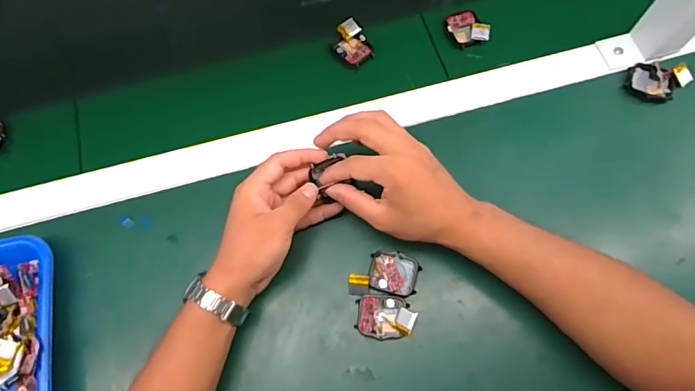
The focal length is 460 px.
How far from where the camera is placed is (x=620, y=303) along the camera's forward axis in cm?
34.8

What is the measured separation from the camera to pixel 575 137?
0.48 m

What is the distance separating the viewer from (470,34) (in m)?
0.51

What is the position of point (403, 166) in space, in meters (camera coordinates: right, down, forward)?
(0.045, -0.023, 0.370)

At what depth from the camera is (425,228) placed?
379mm

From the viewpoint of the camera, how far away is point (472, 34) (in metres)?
0.51

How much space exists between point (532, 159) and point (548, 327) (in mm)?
176

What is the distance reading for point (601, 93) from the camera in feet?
1.58

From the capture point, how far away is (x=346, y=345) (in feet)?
1.36

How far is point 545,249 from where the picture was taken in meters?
0.37

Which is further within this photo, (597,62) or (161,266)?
(597,62)

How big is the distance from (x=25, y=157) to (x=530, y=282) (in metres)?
0.53

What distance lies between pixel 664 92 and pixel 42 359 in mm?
643

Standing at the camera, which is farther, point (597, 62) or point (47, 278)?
point (597, 62)

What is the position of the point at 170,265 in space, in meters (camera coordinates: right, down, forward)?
(-0.172, 0.068, 0.444)

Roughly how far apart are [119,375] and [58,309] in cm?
8.2

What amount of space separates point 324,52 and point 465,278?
29.0cm

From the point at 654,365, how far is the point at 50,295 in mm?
502

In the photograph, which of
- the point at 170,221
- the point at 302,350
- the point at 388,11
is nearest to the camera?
the point at 302,350

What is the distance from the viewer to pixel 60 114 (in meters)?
0.51

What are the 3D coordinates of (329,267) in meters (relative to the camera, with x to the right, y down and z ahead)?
(-0.017, 0.069, 0.440)

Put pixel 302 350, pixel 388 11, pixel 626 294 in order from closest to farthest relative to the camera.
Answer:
pixel 626 294
pixel 302 350
pixel 388 11
